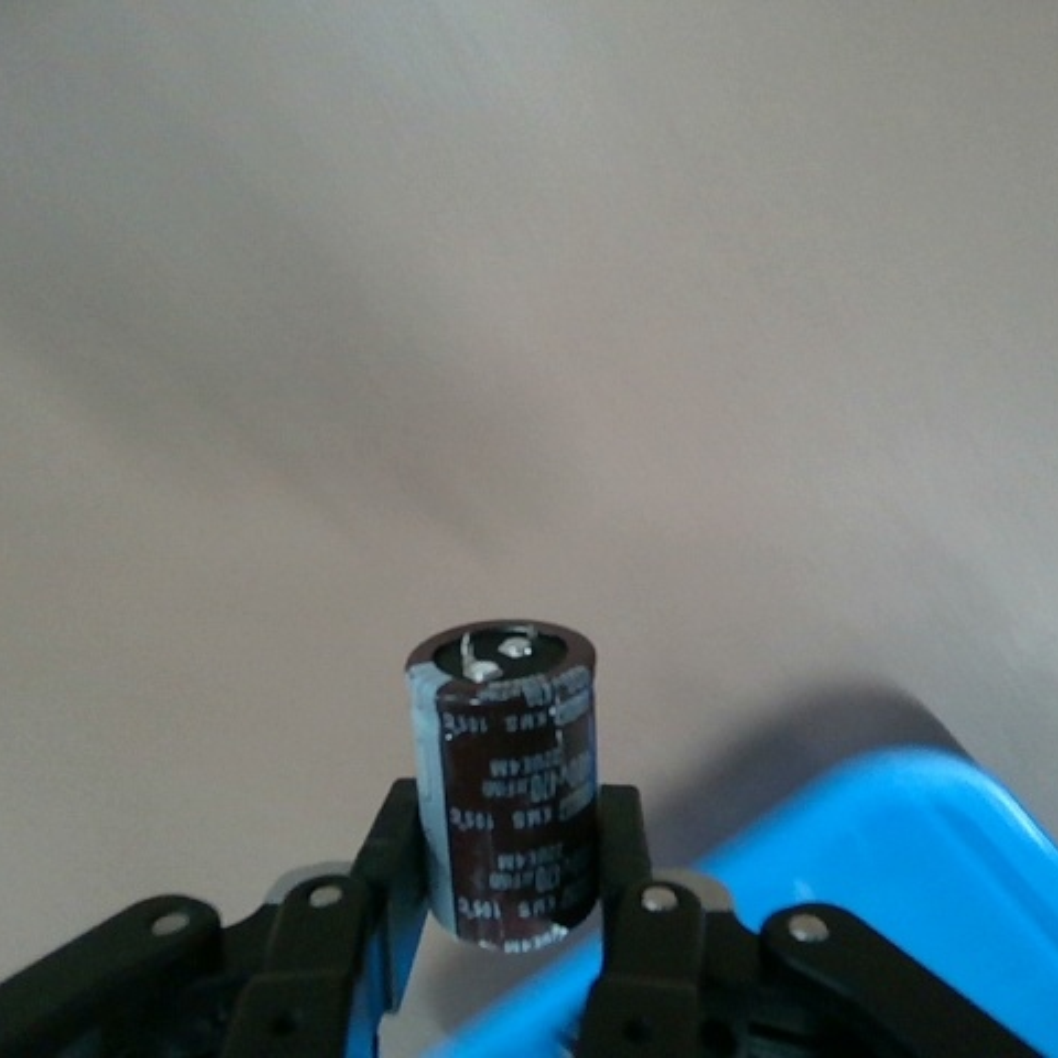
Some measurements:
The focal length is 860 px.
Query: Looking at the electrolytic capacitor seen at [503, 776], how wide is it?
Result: About 2.8 cm
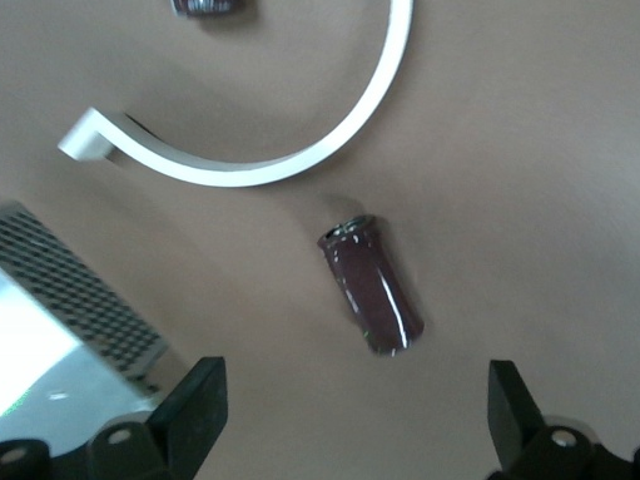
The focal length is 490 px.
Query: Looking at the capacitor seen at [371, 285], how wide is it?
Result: About 2.7 cm
